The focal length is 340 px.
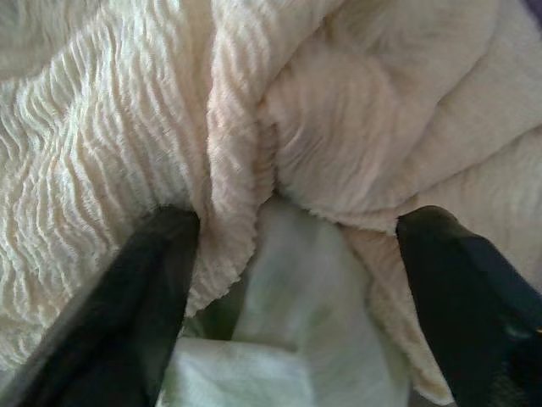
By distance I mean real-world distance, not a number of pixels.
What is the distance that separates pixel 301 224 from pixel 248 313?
0.031 metres

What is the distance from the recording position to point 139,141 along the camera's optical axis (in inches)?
3.29

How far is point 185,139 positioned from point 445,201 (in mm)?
82

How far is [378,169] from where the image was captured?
9.2cm

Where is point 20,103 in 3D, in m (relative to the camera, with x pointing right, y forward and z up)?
(-0.069, 0.094, 0.027)

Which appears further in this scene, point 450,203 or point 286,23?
point 450,203

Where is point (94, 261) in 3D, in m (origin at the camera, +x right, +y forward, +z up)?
(-0.046, 0.089, -0.016)

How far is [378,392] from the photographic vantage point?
3.66 inches

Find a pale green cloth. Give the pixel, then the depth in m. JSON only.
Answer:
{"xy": [279, 331], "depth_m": 0.099}

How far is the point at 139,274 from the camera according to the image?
64mm

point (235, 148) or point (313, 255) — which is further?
point (313, 255)

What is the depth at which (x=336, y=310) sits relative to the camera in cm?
10.0

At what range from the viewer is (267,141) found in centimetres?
8.3

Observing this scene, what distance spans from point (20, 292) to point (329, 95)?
95 mm

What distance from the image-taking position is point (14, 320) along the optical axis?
0.303 ft

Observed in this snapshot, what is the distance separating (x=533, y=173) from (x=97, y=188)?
11.6cm

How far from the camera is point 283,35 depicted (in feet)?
0.240

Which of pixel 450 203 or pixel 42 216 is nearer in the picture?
pixel 42 216
